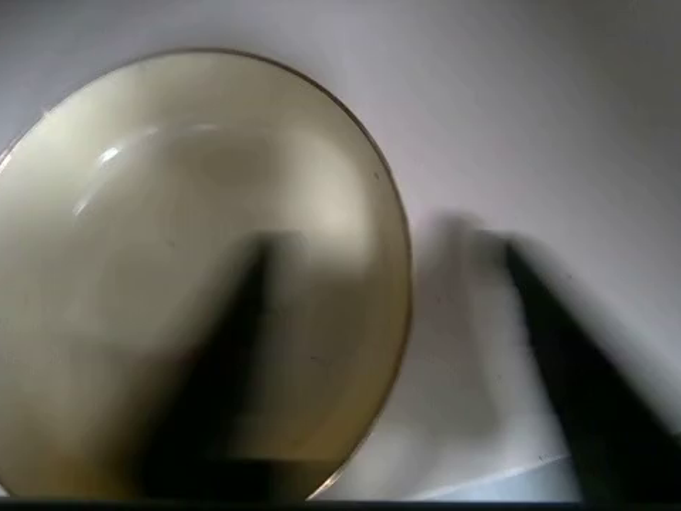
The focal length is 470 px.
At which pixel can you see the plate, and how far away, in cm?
(179, 270), 15.2 cm

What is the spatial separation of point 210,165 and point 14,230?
0.068 meters

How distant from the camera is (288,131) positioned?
0.148 metres

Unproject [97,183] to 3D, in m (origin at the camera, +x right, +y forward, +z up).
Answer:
(-0.082, 0.160, 0.024)

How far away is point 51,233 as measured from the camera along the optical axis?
0.157 meters

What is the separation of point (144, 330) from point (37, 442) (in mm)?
42

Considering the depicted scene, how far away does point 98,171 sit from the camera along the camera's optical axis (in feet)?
0.527

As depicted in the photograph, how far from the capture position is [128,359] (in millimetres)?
150

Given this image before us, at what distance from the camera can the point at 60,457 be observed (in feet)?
0.453

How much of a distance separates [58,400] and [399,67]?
0.155m

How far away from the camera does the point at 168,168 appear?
157 mm

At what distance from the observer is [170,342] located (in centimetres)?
14.8

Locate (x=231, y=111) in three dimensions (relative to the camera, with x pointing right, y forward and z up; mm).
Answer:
(-35, 152, 47)

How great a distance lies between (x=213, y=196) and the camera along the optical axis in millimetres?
152

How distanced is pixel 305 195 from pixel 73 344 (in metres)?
0.089
